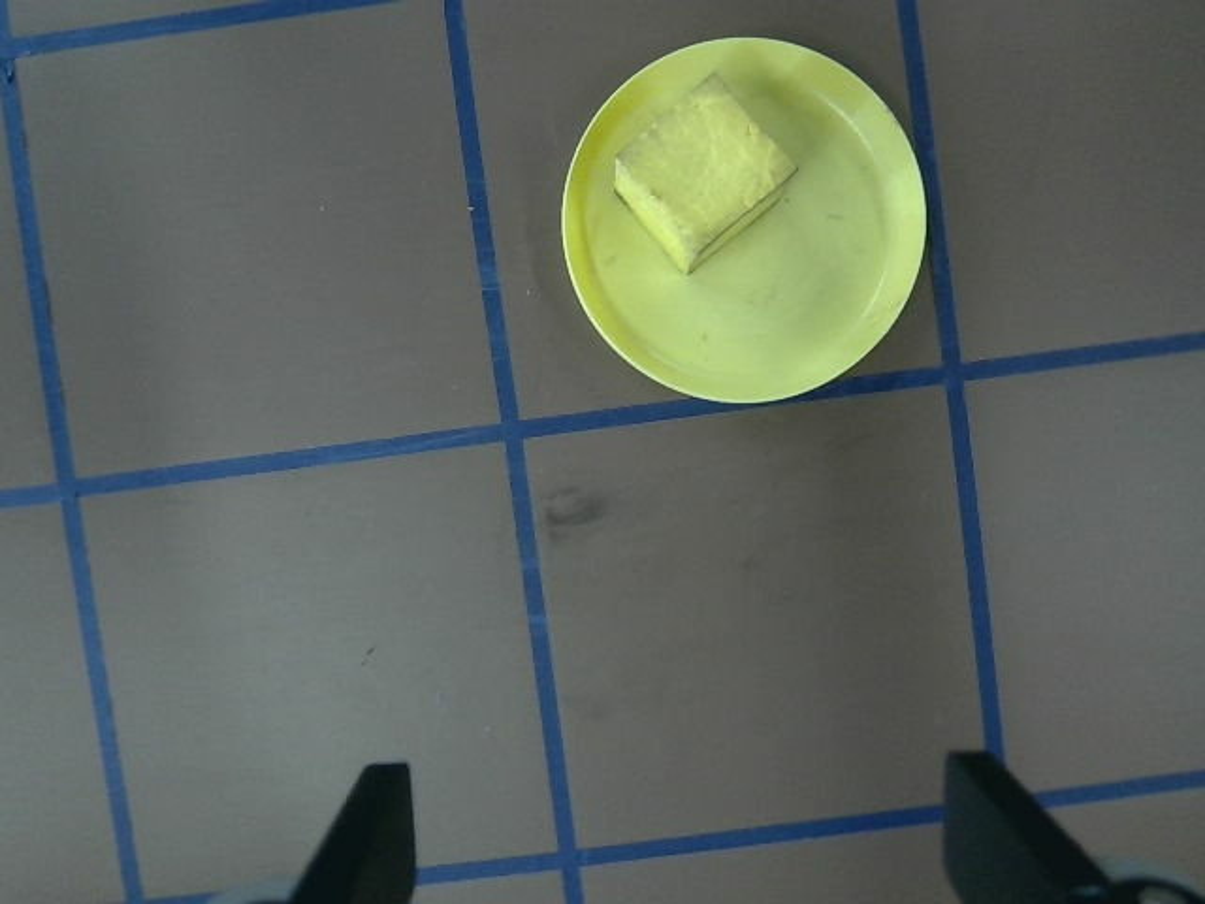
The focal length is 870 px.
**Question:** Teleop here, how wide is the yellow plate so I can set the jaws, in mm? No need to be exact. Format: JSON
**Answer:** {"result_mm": 185}

